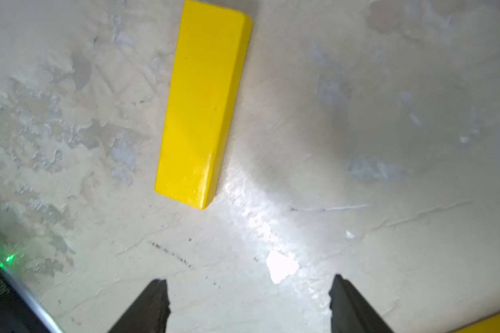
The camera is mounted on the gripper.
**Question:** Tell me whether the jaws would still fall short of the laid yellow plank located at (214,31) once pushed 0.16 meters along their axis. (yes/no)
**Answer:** no

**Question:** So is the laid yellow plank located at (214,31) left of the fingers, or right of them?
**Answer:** Left, that's it.

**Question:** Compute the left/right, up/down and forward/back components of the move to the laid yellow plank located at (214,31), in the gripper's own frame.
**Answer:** It's 0.016 meters to the left, 0.077 meters up and 0.066 meters forward.

